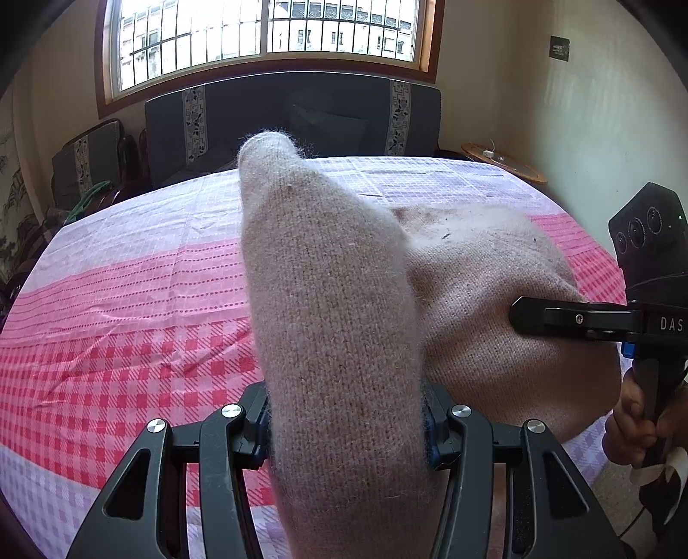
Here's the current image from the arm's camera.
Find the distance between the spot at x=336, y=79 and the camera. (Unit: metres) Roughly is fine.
0.95 metres from the camera.
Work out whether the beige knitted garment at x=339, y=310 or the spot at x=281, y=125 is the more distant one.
The spot at x=281, y=125, it's more distant.
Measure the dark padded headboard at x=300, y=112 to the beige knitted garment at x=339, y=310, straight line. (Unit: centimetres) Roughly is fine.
Approximately 122 centimetres.
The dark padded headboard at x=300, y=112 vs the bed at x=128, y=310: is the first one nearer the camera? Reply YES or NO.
NO
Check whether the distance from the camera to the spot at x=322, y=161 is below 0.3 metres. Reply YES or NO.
NO
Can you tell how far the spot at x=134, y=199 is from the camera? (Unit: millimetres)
It's roughly 406 millimetres from the lens.
